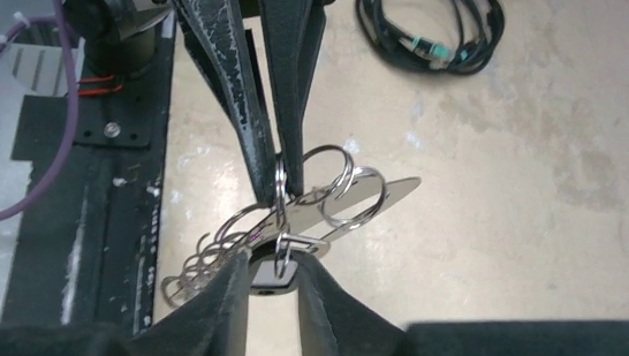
distance from camera to the point at (505, 327):
3.6 cm
the point at (220, 39)-to-point at (386, 269) depth gap:
32.9 cm
more distant: the point at (449, 134) or the point at (134, 126):
The point at (449, 134)
the point at (583, 6) depth from viewpoint:
68.6 cm
